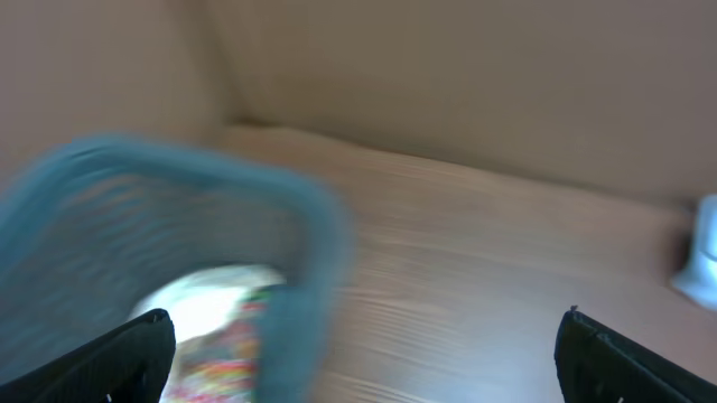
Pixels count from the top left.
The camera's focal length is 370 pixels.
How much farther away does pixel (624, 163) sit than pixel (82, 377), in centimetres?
48.2 cm.
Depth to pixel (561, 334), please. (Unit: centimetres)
8.4 cm.
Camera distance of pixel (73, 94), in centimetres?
47.5 cm.
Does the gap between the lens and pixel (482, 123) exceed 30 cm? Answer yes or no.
Yes.
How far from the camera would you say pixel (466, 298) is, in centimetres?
53.2 cm.
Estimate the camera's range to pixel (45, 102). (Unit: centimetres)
44.7 cm.
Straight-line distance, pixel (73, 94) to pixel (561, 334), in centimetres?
60.4 cm.
